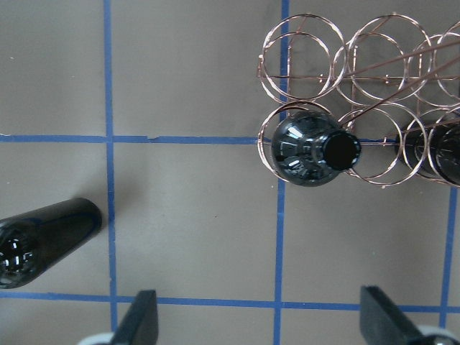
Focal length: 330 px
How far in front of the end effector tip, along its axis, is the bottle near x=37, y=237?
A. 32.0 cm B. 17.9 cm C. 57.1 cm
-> B
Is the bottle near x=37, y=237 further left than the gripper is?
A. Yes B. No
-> A
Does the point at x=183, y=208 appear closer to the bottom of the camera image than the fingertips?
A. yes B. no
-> B
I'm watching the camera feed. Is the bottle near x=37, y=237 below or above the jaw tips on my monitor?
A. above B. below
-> A
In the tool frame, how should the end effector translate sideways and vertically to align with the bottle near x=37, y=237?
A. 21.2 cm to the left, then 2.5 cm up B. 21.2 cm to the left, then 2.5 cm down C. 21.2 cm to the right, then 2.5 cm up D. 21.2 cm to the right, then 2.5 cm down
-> B
